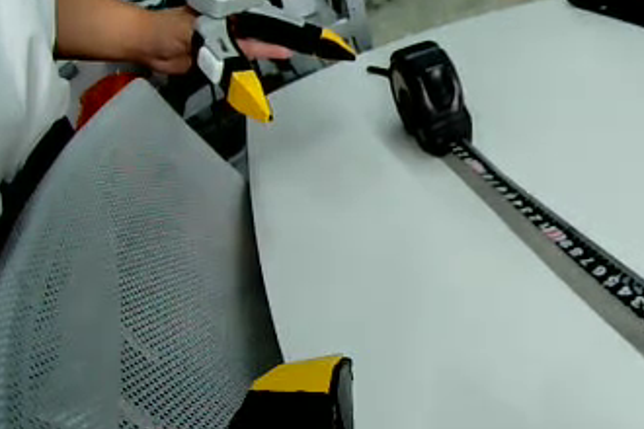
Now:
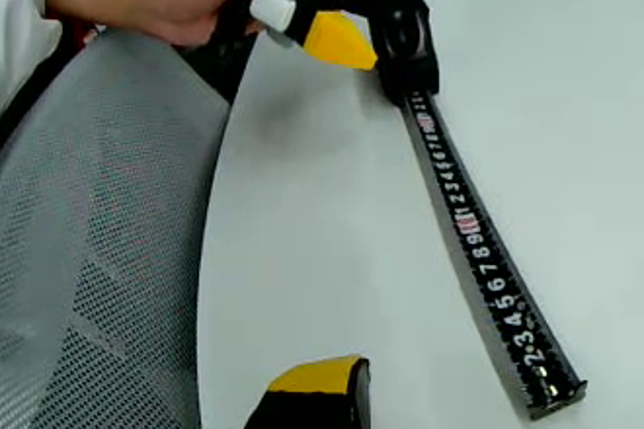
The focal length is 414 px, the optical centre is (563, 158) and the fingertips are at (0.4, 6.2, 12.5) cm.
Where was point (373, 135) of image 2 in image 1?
[423, 182]
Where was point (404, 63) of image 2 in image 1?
[443, 116]
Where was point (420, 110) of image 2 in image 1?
[464, 156]
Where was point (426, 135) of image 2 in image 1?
[483, 177]
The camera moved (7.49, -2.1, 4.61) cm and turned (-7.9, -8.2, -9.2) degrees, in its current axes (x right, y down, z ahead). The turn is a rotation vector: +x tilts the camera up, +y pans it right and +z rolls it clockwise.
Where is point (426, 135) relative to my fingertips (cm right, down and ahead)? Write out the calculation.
Same point in image 1: (483, 177)
Lens distortion: small
With the camera's turn undone = (483, 177) rotated by (7.9, 8.2, 9.2) degrees = (545, 112)
Parallax in x = 545 - 426 = 119 px
Pixels from centre = 545 - 563 = -18 px
Depth = (focal length * move right - pixels from centre * move ahead) / parallax = (414 * 7.49 - (-18) * 4.61) / 119 = (3100.86 - (-82.98)) / 119 = 3183.84 / 119 = 26.8 cm
Right of the camera ~ -9.2 cm
Down from the camera ~ -1.6 cm
Offset = (right, down, depth) - fingertips = (-9.2, -1.6, 26.8) - (0.4, 6.2, 12.5) = (-9.6, -7.8, 14.3) cm
Between the fingers? no
